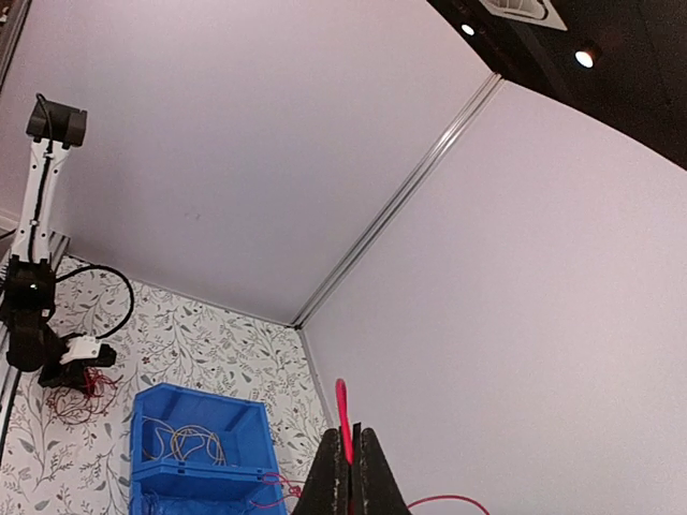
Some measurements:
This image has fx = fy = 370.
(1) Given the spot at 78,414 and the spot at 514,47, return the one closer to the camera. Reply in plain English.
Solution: That would be the spot at 78,414.
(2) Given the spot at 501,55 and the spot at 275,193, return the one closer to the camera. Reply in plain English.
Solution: That would be the spot at 275,193.
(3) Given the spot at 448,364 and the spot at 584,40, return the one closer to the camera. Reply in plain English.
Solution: That would be the spot at 448,364.
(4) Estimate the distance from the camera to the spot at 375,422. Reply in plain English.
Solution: It's 78.6cm away.
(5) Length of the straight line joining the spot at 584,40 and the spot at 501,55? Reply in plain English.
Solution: I'd say 147.9cm.
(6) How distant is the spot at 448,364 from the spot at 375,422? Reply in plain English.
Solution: Looks like 23.1cm.
